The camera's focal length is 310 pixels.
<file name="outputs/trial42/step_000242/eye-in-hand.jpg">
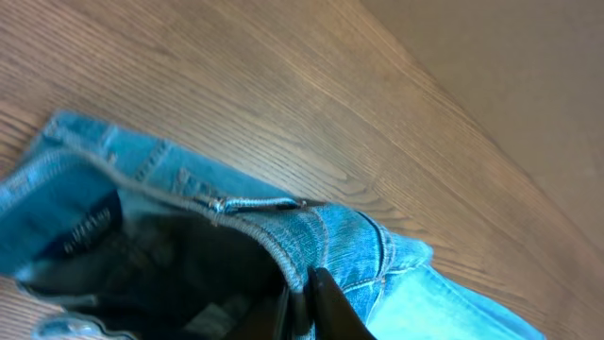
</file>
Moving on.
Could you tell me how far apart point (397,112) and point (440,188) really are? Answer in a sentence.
A straight line from point (397,112) to point (440,188) would be 15.3 centimeters long.
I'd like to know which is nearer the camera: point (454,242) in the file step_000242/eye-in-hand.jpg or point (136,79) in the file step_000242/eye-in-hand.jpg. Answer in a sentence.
Of point (454,242) in the file step_000242/eye-in-hand.jpg and point (136,79) in the file step_000242/eye-in-hand.jpg, the lower depth value goes to point (136,79) in the file step_000242/eye-in-hand.jpg.
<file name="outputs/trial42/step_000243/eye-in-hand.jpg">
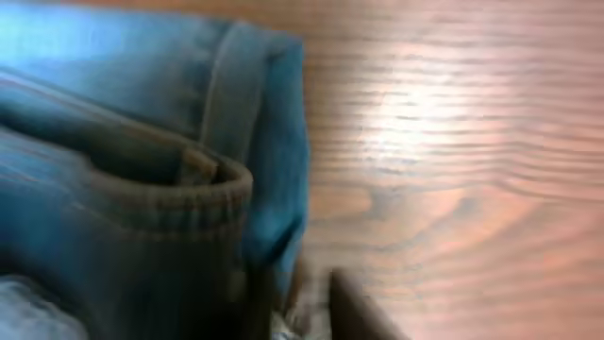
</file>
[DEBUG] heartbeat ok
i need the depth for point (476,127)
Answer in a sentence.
The distance between the lens and point (476,127) is 12.5 centimeters.
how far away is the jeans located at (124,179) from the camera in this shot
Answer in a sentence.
Looking through the camera, the jeans located at (124,179) are about 13.7 centimeters away.
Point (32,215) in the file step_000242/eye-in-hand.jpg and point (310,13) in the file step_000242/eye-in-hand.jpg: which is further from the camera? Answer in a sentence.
Of point (32,215) in the file step_000242/eye-in-hand.jpg and point (310,13) in the file step_000242/eye-in-hand.jpg, the one with the larger depth is point (310,13) in the file step_000242/eye-in-hand.jpg.
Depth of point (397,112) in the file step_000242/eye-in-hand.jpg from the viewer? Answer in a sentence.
The photo places point (397,112) in the file step_000242/eye-in-hand.jpg at a depth of 48.5 centimeters.
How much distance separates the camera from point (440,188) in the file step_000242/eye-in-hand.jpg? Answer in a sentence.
Seen from the camera, point (440,188) in the file step_000242/eye-in-hand.jpg lies at a depth of 52.2 centimeters.
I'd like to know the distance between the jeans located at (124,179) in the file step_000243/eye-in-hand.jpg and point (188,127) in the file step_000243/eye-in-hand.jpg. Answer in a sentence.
Point (188,127) in the file step_000243/eye-in-hand.jpg lies at a distance from the jeans located at (124,179) in the file step_000243/eye-in-hand.jpg of about 3.9 centimeters.
